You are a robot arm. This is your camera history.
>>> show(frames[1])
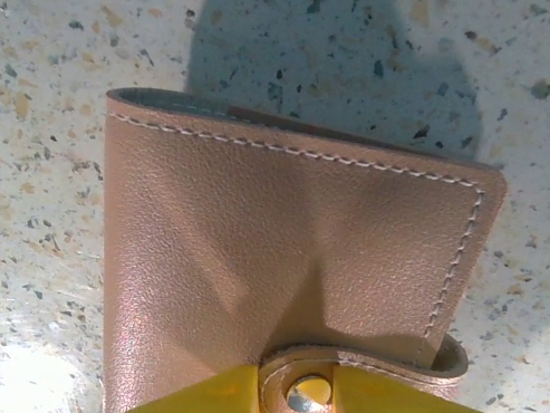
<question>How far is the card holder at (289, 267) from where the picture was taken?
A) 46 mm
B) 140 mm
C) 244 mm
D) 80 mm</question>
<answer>D</answer>
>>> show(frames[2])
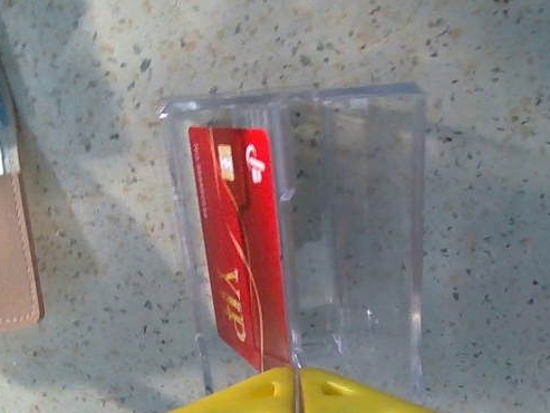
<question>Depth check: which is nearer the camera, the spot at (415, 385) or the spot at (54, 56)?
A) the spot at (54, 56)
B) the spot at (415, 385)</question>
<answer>A</answer>
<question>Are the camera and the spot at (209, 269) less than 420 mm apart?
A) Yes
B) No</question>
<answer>A</answer>
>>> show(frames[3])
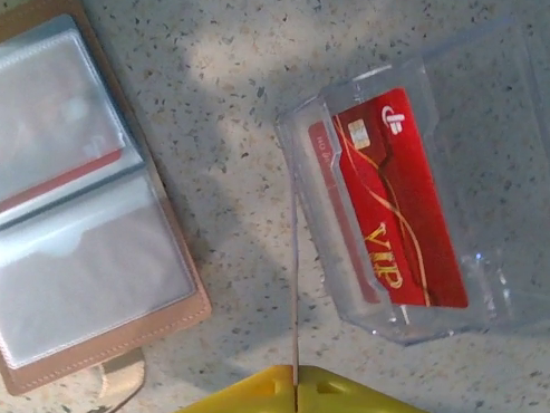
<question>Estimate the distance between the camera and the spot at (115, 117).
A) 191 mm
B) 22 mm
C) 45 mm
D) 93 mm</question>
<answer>A</answer>
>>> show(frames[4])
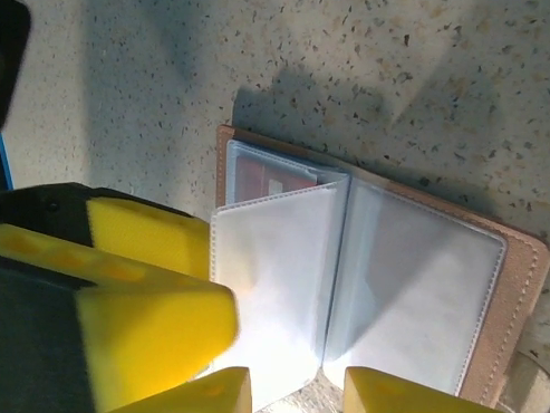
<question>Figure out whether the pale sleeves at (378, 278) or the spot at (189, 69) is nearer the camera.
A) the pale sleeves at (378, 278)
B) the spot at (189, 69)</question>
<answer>A</answer>
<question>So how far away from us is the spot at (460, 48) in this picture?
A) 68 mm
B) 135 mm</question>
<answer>B</answer>
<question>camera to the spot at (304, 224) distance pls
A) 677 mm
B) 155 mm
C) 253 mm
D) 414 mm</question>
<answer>B</answer>
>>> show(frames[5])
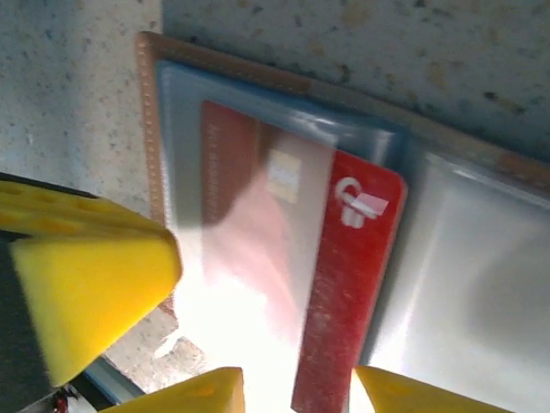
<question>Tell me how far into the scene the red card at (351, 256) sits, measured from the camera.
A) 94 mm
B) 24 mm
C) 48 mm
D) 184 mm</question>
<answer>A</answer>
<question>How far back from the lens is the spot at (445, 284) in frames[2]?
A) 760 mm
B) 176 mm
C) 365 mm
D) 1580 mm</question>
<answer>B</answer>
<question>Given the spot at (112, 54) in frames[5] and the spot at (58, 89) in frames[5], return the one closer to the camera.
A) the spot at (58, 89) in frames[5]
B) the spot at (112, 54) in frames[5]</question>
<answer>B</answer>
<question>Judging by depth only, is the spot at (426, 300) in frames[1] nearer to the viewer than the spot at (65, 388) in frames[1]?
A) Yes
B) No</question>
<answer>A</answer>
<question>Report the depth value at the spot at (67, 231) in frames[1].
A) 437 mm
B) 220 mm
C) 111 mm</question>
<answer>C</answer>
